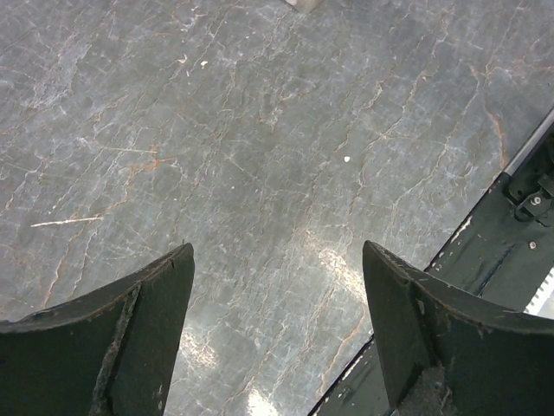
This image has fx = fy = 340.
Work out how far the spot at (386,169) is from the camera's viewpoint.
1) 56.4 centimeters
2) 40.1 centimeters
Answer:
2
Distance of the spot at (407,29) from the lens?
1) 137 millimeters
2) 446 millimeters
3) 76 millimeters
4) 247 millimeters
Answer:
2
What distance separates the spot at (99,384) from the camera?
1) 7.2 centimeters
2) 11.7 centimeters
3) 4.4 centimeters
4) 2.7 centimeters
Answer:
1
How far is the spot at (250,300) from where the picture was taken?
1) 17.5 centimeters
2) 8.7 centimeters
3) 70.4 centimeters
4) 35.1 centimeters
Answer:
4
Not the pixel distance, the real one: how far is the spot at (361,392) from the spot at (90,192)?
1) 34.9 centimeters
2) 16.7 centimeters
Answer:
1
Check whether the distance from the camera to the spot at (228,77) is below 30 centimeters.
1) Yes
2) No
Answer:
2
